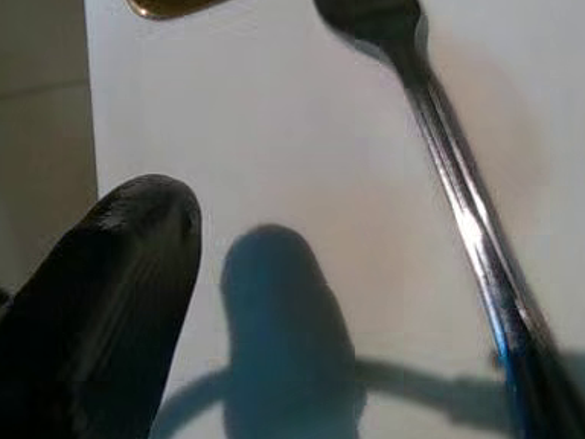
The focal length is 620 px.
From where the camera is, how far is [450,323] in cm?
11.5

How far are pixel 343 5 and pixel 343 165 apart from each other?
0.135 ft

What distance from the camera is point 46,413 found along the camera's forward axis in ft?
0.20

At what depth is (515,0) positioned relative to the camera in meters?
0.14

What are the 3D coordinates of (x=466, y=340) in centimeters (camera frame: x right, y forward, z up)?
(3.2, 11.4, -2.2)

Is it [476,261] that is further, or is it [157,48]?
[157,48]

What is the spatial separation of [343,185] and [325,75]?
0.090ft

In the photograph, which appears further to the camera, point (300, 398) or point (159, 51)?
point (159, 51)

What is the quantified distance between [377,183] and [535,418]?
0.05 m

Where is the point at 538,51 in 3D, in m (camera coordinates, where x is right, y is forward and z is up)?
(0.057, 0.134, 0.039)

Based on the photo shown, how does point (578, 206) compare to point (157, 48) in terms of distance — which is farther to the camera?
point (157, 48)

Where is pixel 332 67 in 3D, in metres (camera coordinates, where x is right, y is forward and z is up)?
(0.009, 0.138, 0.035)

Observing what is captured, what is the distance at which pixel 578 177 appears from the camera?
0.12m

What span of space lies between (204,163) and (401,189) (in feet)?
0.14

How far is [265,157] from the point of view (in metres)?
0.13

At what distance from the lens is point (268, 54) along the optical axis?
0.14 metres

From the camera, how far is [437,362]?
0.11 m

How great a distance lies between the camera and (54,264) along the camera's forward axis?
0.251 feet

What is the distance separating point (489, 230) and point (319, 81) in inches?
1.97

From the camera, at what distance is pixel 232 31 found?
0.14 metres
